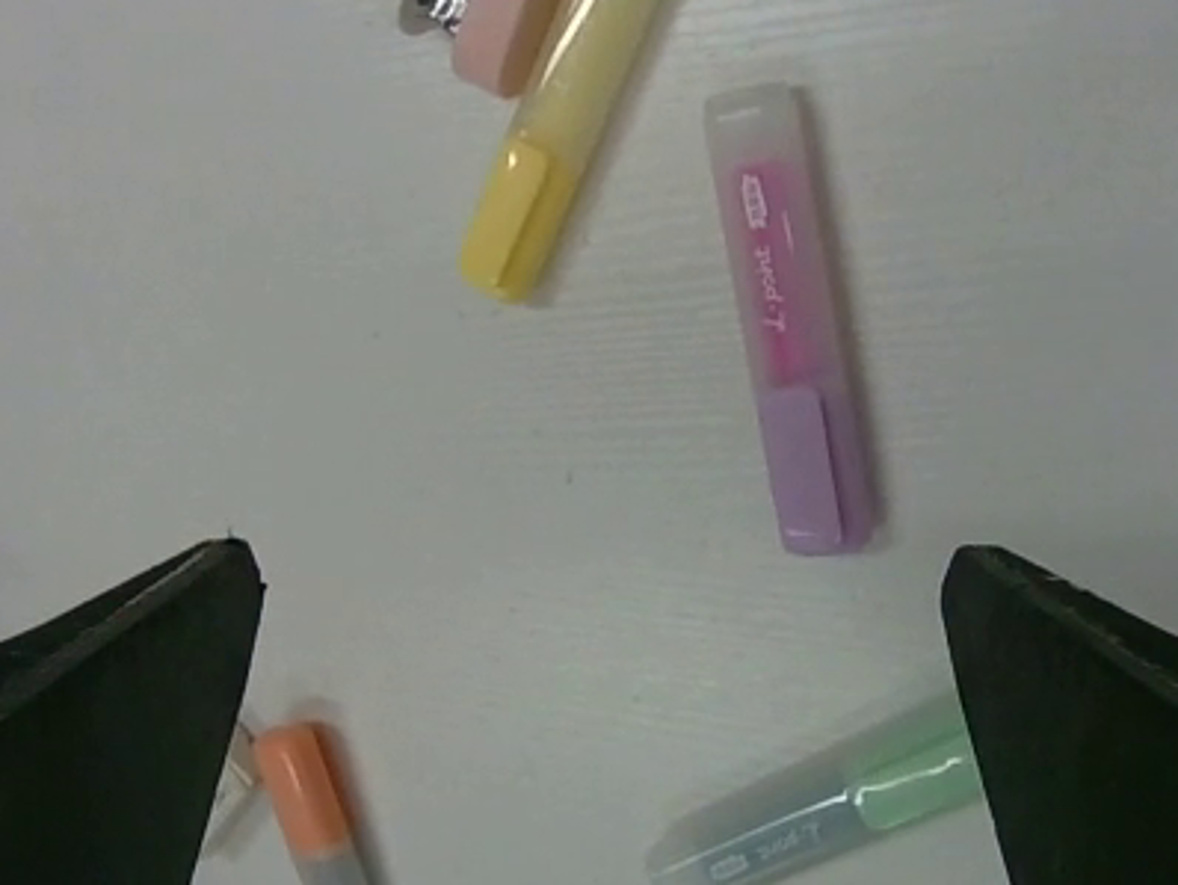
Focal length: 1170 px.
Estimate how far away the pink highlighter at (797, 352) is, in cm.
28.6
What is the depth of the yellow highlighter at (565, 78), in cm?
30.3
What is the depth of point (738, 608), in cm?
31.9
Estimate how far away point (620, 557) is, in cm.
33.3
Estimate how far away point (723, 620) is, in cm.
32.2
